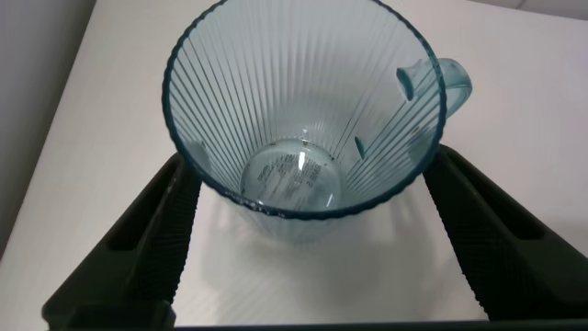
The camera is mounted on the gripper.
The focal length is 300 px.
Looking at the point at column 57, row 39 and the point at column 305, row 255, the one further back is the point at column 57, row 39.
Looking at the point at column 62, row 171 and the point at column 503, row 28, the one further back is the point at column 503, row 28.
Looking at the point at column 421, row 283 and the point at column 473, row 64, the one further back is the point at column 473, row 64.
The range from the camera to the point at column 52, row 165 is 19.1 centimeters.
